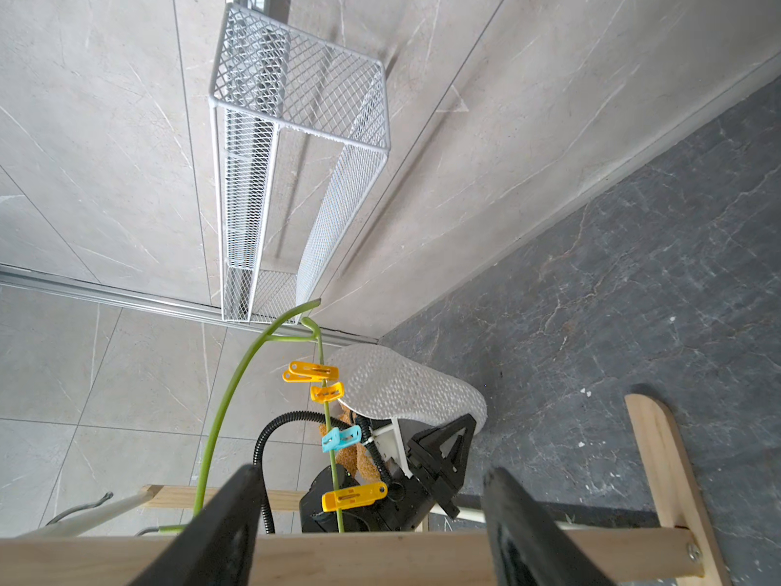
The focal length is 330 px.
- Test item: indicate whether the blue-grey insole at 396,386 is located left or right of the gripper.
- Hmm, right.
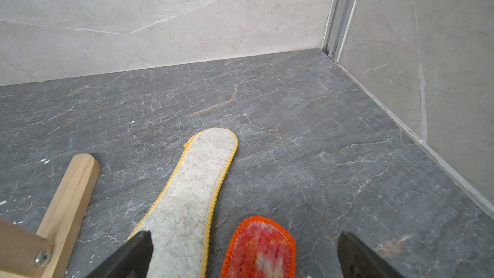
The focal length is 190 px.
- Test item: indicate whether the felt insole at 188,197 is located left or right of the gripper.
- Hmm, left.
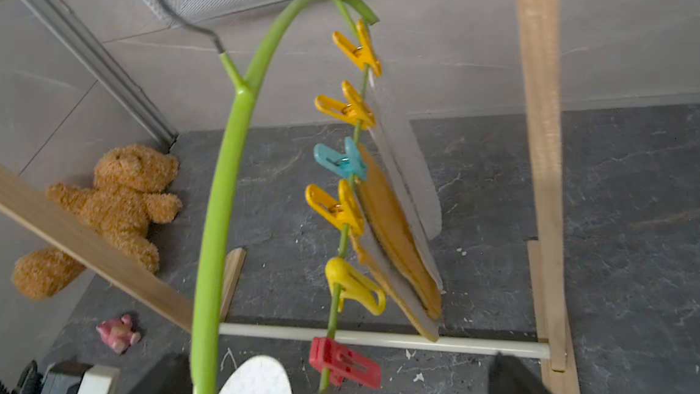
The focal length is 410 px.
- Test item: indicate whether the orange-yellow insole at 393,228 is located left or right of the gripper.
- Hmm, right.
